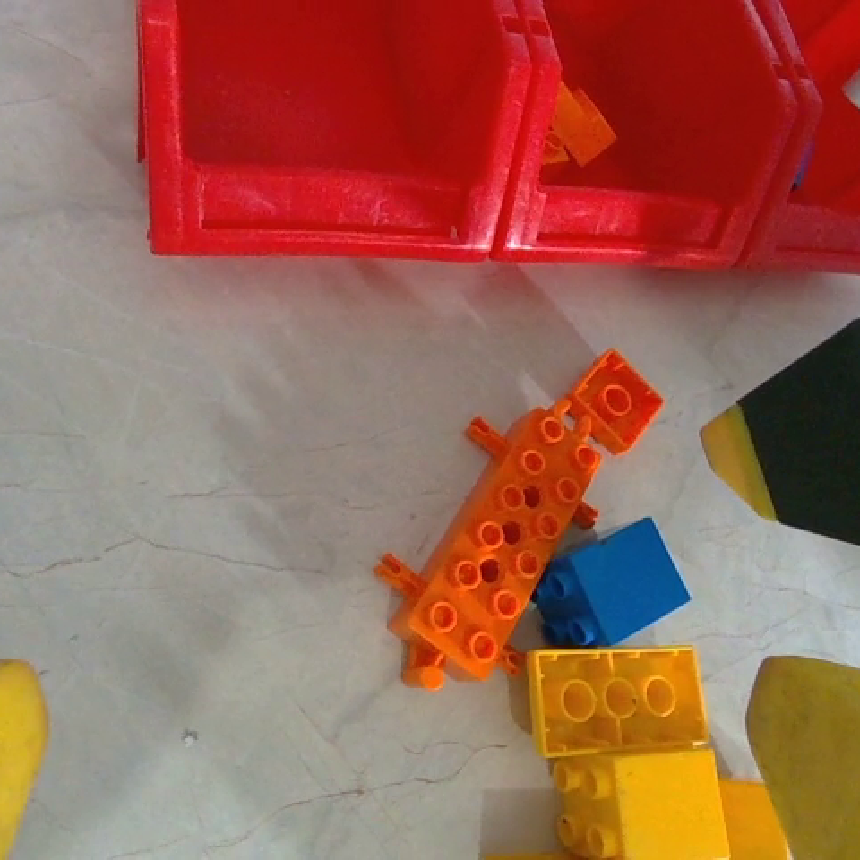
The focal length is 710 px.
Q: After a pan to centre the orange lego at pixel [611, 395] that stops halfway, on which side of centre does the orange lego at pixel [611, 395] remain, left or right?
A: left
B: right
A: B
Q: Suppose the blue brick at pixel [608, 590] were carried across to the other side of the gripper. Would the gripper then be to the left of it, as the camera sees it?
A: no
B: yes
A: A
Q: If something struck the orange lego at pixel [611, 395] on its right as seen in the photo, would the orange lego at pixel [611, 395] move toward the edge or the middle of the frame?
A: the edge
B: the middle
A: B
